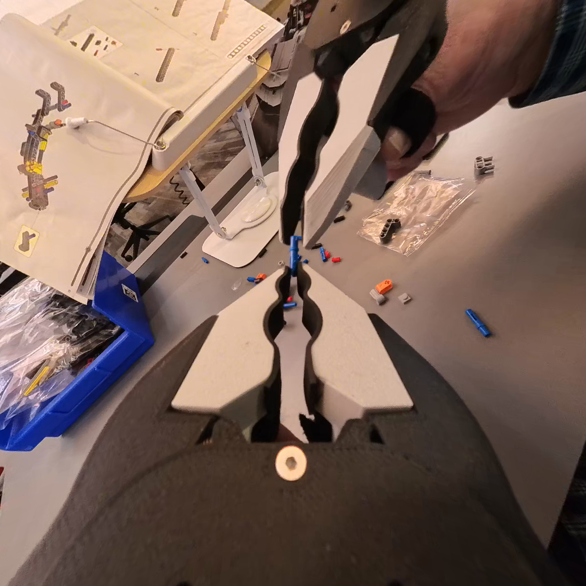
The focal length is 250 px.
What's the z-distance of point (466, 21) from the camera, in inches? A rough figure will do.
5 in

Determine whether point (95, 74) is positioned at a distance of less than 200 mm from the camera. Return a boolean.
False

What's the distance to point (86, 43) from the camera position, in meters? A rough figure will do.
0.29 m

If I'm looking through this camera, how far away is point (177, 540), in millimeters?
40 mm

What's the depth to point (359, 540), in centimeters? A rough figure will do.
4 cm

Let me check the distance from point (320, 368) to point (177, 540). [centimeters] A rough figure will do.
5 cm

